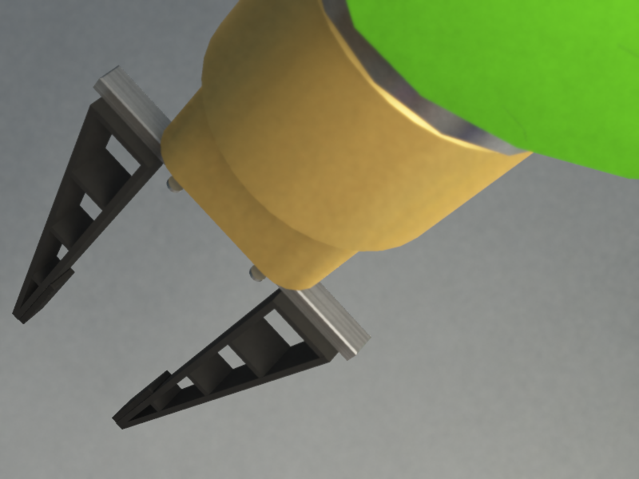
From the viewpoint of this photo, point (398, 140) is twenty-five centimetres away.
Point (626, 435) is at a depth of fifty-six centimetres.
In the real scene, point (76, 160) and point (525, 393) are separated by twenty-nine centimetres, point to point.
